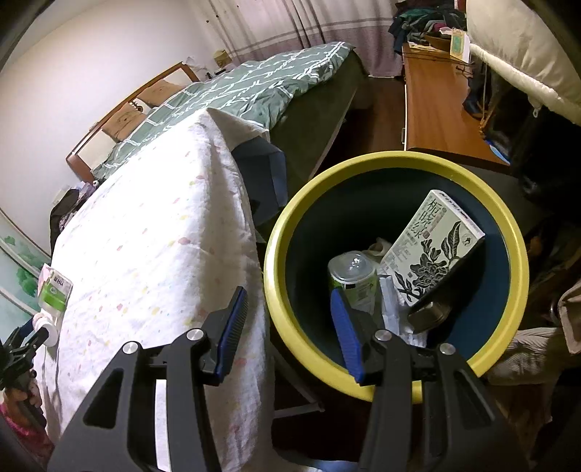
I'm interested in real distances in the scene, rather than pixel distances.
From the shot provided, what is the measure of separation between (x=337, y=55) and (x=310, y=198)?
1.51 m

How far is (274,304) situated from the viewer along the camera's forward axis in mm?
161

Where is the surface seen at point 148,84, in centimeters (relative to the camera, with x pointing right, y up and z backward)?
(-167.3, 182.4, -178.8)

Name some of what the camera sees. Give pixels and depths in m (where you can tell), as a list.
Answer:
- green can (352,272): 0.232 m
- yellow-rimmed bin (516,254)
- black-and-white flowered carton (432,251): 0.197 m

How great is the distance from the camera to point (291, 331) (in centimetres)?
14.5

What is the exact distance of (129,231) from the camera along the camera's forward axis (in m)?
0.22

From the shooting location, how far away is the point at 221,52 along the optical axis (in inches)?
91.73

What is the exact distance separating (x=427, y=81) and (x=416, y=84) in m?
0.06

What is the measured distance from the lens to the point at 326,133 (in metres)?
1.03

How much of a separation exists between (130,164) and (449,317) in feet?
1.87

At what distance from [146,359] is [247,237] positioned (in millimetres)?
207

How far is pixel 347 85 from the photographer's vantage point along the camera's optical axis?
1.22 m

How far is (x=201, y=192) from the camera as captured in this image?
21.0cm

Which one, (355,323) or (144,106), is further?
(144,106)

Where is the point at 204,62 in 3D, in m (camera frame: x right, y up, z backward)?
(-1.222, 2.562, -2.333)

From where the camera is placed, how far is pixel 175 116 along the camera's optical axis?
4.765ft

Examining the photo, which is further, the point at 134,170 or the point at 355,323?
the point at 134,170

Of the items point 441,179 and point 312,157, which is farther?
point 312,157
